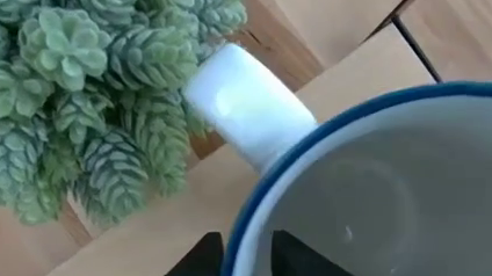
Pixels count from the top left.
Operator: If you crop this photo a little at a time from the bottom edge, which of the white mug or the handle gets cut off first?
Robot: The white mug.
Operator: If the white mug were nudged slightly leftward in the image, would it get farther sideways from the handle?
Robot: No.
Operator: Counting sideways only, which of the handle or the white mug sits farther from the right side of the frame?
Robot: The handle.
